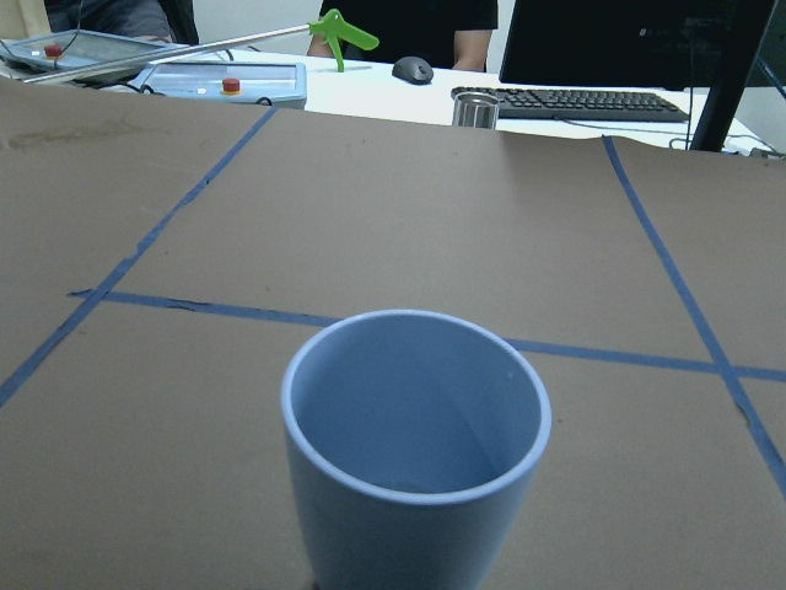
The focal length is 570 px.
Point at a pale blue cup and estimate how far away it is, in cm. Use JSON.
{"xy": [419, 417], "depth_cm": 21.9}
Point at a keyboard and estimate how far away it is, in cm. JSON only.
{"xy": [520, 103], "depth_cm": 106.6}
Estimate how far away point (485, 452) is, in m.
0.207
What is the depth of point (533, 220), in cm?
49.9
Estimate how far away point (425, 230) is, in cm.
47.0
